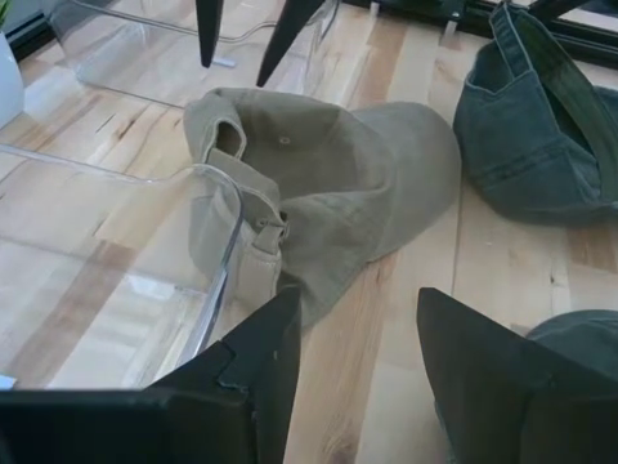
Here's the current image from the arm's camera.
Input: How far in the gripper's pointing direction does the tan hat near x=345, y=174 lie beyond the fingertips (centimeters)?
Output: ~21.6 cm
